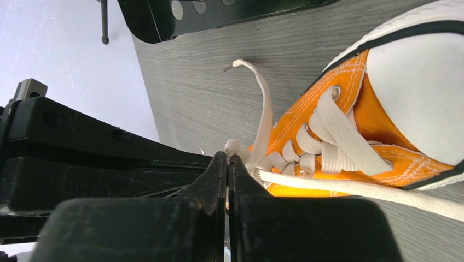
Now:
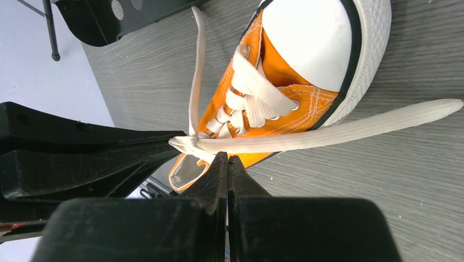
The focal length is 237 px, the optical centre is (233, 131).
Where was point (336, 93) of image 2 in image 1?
[451, 167]
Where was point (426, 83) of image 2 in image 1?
out of view
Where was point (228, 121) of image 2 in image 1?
[296, 162]
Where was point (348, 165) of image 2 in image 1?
[429, 229]
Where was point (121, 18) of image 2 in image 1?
[179, 17]
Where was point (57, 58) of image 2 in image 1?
[106, 42]
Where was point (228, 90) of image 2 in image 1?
[302, 127]
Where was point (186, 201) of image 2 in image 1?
on the gripper
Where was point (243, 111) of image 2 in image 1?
[317, 155]
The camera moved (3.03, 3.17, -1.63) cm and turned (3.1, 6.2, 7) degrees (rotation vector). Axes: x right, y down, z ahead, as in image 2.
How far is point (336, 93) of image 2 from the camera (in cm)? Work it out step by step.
Same point in image 1: (451, 167)
Lens distortion: small
With the camera's turn undone = (451, 167) rotated by (-3.1, -6.2, -7) degrees = (412, 153)
Disparity in x = 412 - 336 = 76 px
Pixels from centre = 412 - 233 = 179 px
Depth = (focal length * move right - pixels from centre * move ahead) / disparity = (237 * 3.03 - 179 * (-1.63)) / 76 = (718.11 - (-291.77)) / 76 = 1009.88 / 76 = 13.3 cm
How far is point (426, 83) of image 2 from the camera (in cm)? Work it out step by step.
Same point in image 1: out of view, so can't triangulate
Estimated depth ≈ 12.6 cm
